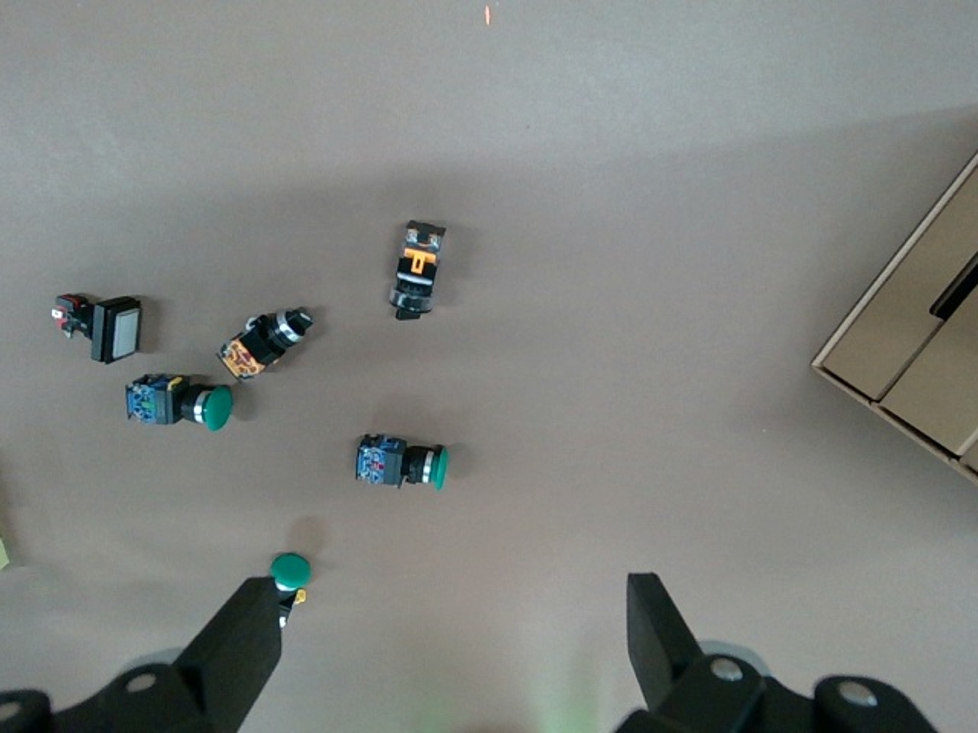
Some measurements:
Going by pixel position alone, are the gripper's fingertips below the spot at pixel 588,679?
No
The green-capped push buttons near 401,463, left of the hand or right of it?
Left
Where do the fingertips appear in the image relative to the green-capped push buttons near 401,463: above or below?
Below
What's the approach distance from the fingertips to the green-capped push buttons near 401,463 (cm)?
34.9 cm
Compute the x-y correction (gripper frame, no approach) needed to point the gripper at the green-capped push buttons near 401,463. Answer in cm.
Left: 6.6 cm, down: 6.4 cm
